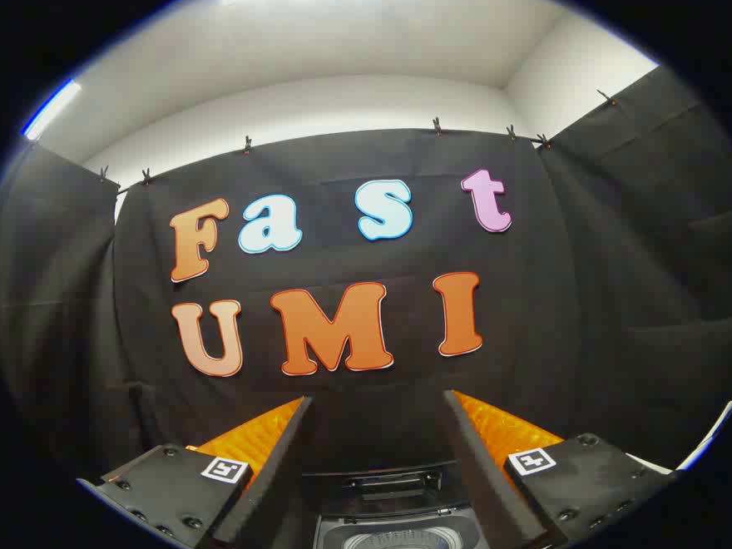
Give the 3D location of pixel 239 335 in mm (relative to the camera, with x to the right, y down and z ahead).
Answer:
(-425, 229, 800)

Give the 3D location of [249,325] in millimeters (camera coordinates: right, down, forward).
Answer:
(-382, 189, 805)

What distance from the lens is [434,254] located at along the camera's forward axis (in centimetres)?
85.9

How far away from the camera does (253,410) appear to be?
30.25 inches

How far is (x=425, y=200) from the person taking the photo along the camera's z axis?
89.6cm

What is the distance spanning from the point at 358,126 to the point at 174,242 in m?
0.979

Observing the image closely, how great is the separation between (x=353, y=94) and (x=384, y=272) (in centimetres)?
113.6

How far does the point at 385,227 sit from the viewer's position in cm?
86.9

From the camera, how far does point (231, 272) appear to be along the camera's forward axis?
2.719 ft

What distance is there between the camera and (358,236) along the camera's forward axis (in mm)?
862

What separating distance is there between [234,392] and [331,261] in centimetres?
63.4

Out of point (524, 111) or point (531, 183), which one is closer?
point (531, 183)

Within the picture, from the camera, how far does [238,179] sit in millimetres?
885

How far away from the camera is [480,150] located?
954mm

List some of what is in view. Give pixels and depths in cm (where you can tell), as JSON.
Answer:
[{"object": "bright light strip", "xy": [51, 110]}, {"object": "small square black-and-white marker", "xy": [225, 470]}, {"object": "washing machine", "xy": [403, 541]}, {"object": "white wall", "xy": [302, 103], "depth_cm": 107.2}]

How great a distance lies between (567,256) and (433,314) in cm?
67.0

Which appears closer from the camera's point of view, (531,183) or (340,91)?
(531,183)
